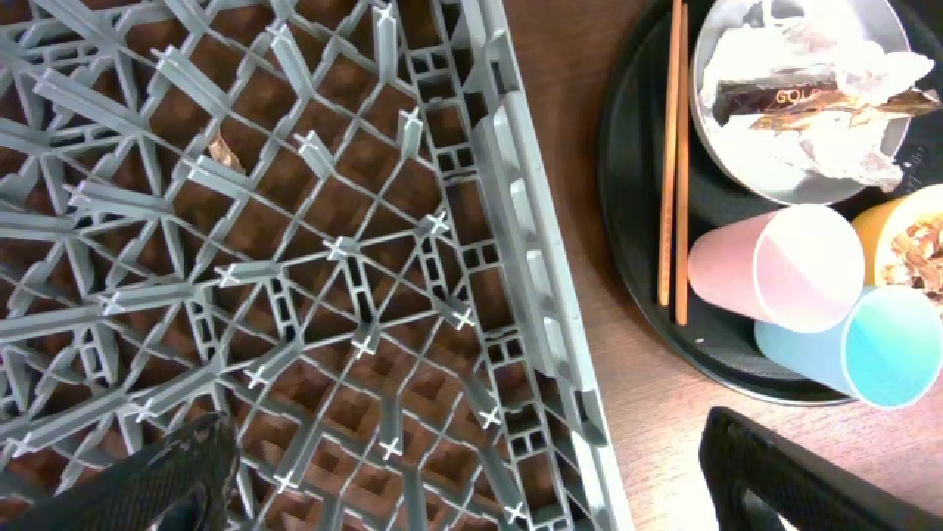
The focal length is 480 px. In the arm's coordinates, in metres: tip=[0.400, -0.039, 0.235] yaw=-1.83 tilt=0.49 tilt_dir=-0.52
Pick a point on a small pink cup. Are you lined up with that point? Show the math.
Small pink cup: at (774, 264)
Spot straight below the gripper: (422, 321)
Gap right in the image ~ 0.225 m
Gap up in the image ~ 0.042 m
Image right, in the arm's axes = (cos(yaw), sin(yaw)) = (cos(-1.83), sin(-1.83)) = (-0.256, -0.967)
Image up, in the arm's axes = (-sin(yaw), cos(yaw)) = (0.967, -0.256)
Move = gap right * image right + gap up * image up = 0.225 * (-0.256, -0.967) + 0.042 * (0.967, -0.256) = (-0.017, -0.228) m
Goal = tip + move = (0.400, -0.039) + (-0.017, -0.228) = (0.383, -0.267) m
Length of the move = sqrt((-0.017)**2 + (-0.228)**2) = 0.229 m
Lined up (within 0.02 m)? 0.229 >= 0.02, so no
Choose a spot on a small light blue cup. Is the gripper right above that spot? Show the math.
Small light blue cup: at (873, 359)
Spot straight below the gripper: (422, 321)
Gap right in the image ~ 0.299 m
Gap up in the image ~ -0.021 m
Image right, in the arm's axes = (cos(yaw), sin(yaw)) = (cos(-1.83), sin(-1.83)) = (-0.256, -0.967)
Image up, in the arm's axes = (-sin(yaw), cos(yaw)) = (0.967, -0.256)
Move = gap right * image right + gap up * image up = 0.299 * (-0.256, -0.967) + (-0.021) * (0.967, -0.256) = (-0.097, -0.284) m
Goal = tip + move = (0.400, -0.039) + (-0.097, -0.284) = (0.303, -0.323) m
Length of the move = sqrt((-0.097)**2 + (-0.284)**2) = 0.300 m
Lined up (within 0.02 m)? 0.300 >= 0.02, so no
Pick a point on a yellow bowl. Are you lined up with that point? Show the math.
Yellow bowl: at (892, 216)
Spot straight below the gripper: (422, 321)
Gap right in the image ~ 0.333 m
Gap up in the image ~ 0.078 m
Image right, in the arm's axes = (cos(yaw), sin(yaw)) = (cos(-1.83), sin(-1.83)) = (-0.256, -0.967)
Image up, in the arm's axes = (-sin(yaw), cos(yaw)) = (0.967, -0.256)
Move = gap right * image right + gap up * image up = 0.333 * (-0.256, -0.967) + 0.078 * (0.967, -0.256) = (-0.010, -0.342) m
Goal = tip + move = (0.400, -0.039) + (-0.010, -0.342) = (0.390, -0.381) m
Length of the move = sqrt((-0.010)**2 + (-0.342)**2) = 0.342 m
Lined up (within 0.02 m)? 0.342 >= 0.02, so no
